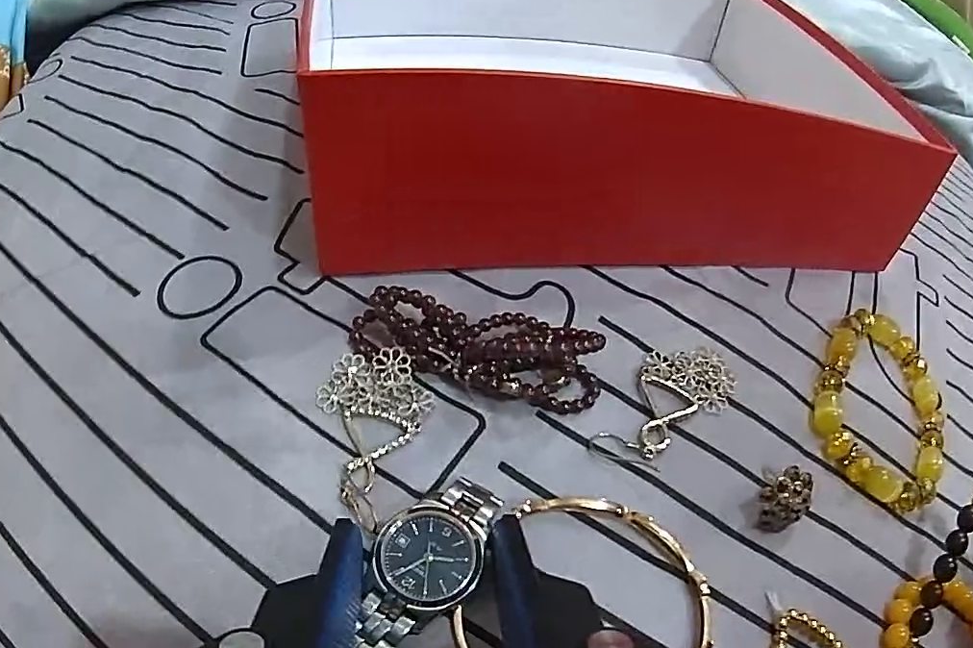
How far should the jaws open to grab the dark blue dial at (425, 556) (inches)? approx. 0.8 in
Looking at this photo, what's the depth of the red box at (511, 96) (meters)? approx. 0.126 m
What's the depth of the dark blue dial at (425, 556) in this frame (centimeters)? approx. 12.2 cm
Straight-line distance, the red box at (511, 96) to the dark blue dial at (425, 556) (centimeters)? approx. 10.6 cm
